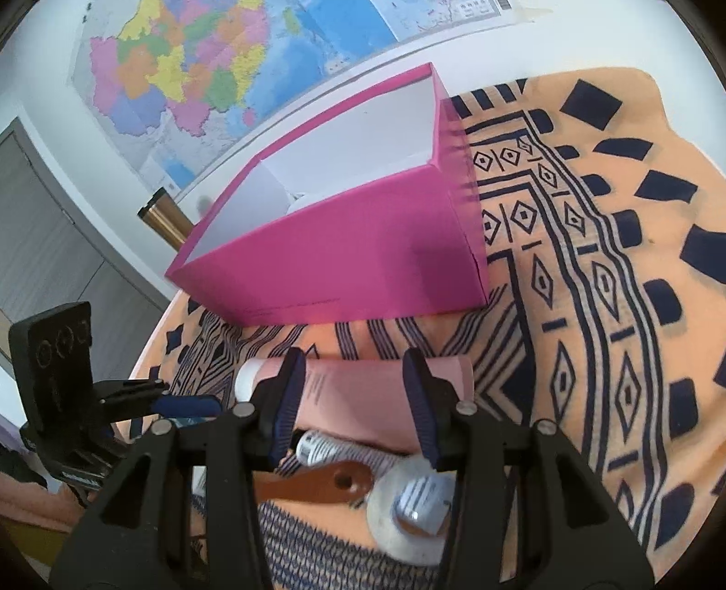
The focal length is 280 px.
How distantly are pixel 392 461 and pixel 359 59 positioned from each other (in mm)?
405

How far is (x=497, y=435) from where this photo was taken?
66 mm

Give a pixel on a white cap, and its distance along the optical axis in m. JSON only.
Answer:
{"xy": [246, 378], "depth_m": 0.195}

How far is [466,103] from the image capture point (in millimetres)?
257

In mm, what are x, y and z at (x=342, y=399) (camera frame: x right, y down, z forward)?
(-11, 60, 155)

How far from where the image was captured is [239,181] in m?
0.347

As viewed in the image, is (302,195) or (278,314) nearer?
(278,314)

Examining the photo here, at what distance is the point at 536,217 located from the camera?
0.603ft

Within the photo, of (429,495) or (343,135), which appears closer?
(429,495)

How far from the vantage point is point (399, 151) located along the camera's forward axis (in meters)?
0.327

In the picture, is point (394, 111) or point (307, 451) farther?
point (394, 111)

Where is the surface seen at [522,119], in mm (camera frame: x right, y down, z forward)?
(185, -196, 238)

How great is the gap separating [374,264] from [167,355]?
1.326 feet

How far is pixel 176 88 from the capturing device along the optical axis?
13.19 inches

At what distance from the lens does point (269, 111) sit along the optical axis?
360 mm

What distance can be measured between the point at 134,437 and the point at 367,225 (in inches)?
17.81

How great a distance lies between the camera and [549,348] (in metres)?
0.127
